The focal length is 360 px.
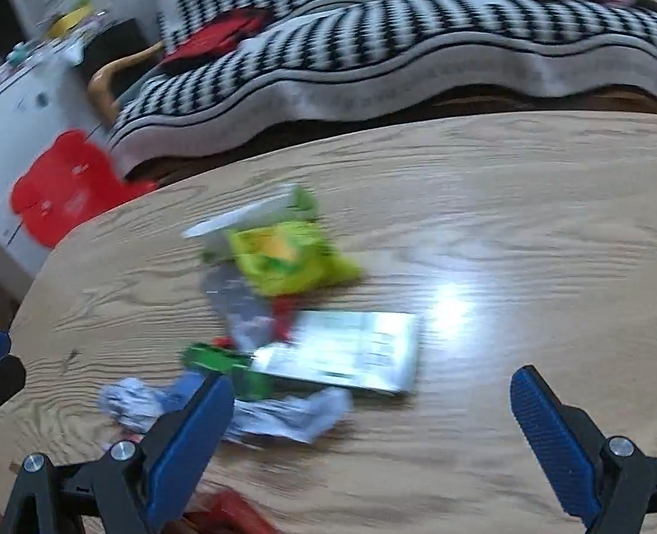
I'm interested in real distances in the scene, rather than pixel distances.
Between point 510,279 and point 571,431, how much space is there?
0.185 metres

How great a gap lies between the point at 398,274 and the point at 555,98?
0.684 m

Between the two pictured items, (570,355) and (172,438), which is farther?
(570,355)

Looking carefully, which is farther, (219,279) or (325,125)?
(325,125)

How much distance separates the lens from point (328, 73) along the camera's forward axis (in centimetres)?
71.0

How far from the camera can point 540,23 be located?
542 millimetres

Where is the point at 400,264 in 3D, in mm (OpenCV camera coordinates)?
(56, -2, 278)

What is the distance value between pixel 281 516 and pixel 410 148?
36.1 cm

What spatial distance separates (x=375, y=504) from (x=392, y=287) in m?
0.155

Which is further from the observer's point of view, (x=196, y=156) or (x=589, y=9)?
(x=196, y=156)

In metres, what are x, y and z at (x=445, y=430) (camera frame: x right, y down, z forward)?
(0.067, 0.097, 0.189)

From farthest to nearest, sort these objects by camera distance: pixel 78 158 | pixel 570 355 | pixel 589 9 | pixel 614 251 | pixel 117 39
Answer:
pixel 117 39 > pixel 78 158 > pixel 589 9 > pixel 614 251 > pixel 570 355

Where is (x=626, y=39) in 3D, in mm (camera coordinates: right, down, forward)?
(647, -535, 478)

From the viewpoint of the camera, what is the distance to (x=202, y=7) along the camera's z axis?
1036mm

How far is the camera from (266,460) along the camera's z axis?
0.694 feet

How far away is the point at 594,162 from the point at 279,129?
69.1 cm

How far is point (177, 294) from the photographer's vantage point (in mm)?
343

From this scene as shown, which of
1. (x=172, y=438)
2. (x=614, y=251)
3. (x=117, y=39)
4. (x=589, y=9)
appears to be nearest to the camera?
(x=172, y=438)

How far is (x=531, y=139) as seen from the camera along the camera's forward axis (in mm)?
326

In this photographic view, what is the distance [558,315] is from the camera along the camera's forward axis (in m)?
0.207

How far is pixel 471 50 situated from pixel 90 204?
42.20 inches

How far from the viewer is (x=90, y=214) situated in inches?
35.21

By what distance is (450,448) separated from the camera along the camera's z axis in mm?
181
